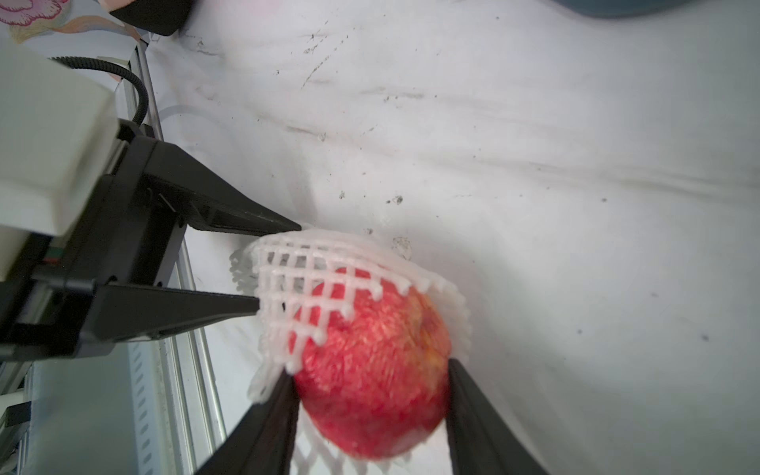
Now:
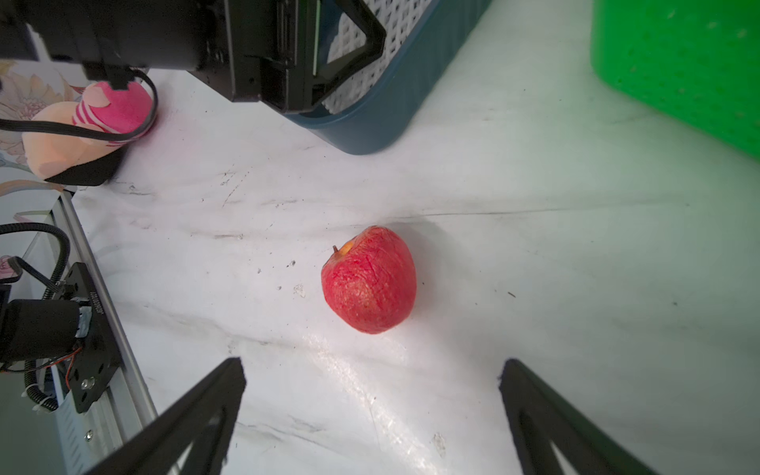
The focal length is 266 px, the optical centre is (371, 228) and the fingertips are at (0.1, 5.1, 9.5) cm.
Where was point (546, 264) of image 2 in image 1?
out of view
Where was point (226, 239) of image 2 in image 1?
[302, 135]
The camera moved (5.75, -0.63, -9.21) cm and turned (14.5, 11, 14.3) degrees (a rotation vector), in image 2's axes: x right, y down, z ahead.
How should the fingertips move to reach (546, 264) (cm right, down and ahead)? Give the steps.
In image 1: out of view, so can't triangulate
Depth by eye ≈ 15.9 cm
Right of the camera ≈ 10.5 cm
Down from the camera ≈ 2.0 cm
Offset = (right, down, depth) - fingertips = (10.5, 2.0, 15.9) - (0.1, 5.1, 9.5) = (10.4, -3.1, 6.4) cm
If I closed now, would that point be between the fingertips? no
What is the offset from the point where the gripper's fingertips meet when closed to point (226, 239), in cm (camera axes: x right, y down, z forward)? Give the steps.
In image 1: (302, 135)
Lens distortion: small, but non-square pixels can throw off triangulation
Depth by eye ≈ 28.0 cm
Right of the camera = (x - centre x) * depth / focal length = (226 - 371) * 28.0 / 266 = -15.3 cm
Down from the camera = (y - centre y) * depth / focal length = (239 - 228) * 28.0 / 266 = 1.2 cm
Offset = (right, down, depth) - fingertips = (-15.3, 1.2, 28.0) - (0.1, 5.1, 9.5) = (-15.4, -3.9, 18.5) cm
If I closed now, would that point be between the fingertips? no
